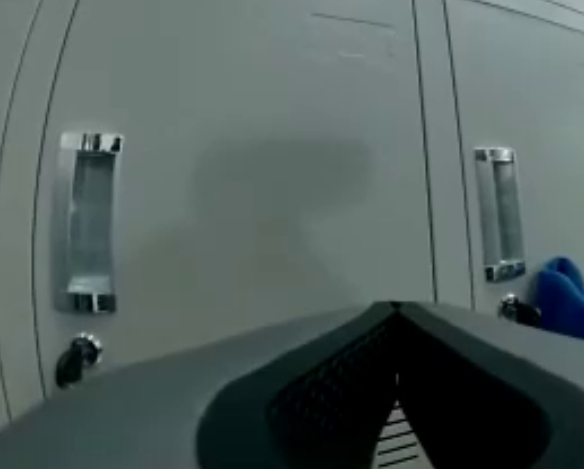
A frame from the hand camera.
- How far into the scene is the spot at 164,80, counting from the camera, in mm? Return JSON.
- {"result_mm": 216}
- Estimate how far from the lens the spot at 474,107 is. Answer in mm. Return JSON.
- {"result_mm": 234}
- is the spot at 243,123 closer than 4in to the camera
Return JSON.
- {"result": false}
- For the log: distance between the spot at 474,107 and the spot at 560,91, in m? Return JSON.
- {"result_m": 0.117}
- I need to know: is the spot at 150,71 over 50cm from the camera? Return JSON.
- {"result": false}
